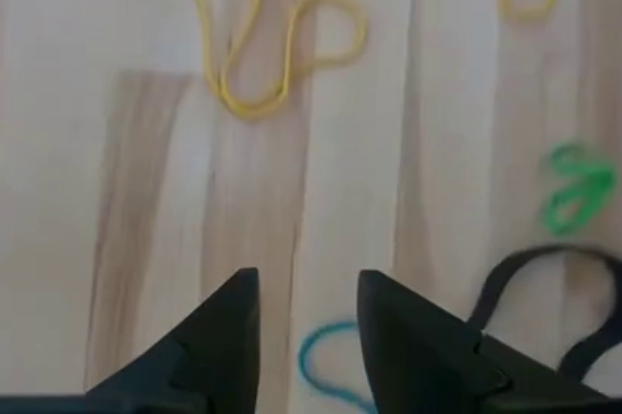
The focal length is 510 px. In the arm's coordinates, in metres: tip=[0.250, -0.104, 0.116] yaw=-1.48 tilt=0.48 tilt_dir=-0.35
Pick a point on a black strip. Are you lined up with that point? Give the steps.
Black strip: pixel (616, 328)
Going straight down, the gripper lands at: (233, 269)
Gap right in the picture ~ 0.191 m
Gap up in the picture ~ -0.032 m
Picture right, in the arm's axes = (cos(yaw), sin(yaw)) = (cos(-1.48), sin(-1.48)) = (0.091, -0.996)
Picture up, in the arm's axes = (-sin(yaw), cos(yaw)) = (0.996, 0.091)
Move = gap right * picture right + gap up * picture up = 0.191 * (0.091, -0.996) + (-0.032) * (0.996, 0.091) = (-0.014, -0.193) m
Goal = tip + move = (0.250, -0.104) + (-0.014, -0.193) = (0.236, -0.297) m
Length of the move = sqrt((-0.014)**2 + (-0.193)**2) = 0.194 m
Lined up (within 0.02 m)? 0.194 >= 0.02, so no
